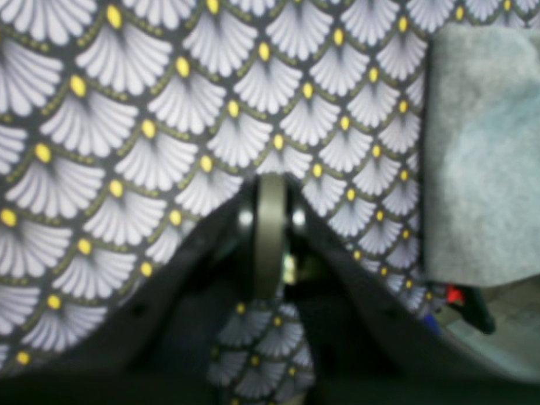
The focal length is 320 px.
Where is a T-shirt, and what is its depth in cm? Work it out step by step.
Position in the image: (519, 156)
Edge pixels: (525, 29), (525, 277)
Size in the image = 277 - 29 = 248 px
True size ~ 15.0 cm
Depth = focal length * true size / size in the image = 320 * 15.0 / 248 = 19.4 cm
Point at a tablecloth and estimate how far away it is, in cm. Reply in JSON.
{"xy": [59, 175], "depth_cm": 12.2}
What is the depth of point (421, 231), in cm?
20.5
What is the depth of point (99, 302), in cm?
14.0
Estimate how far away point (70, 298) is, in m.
0.136
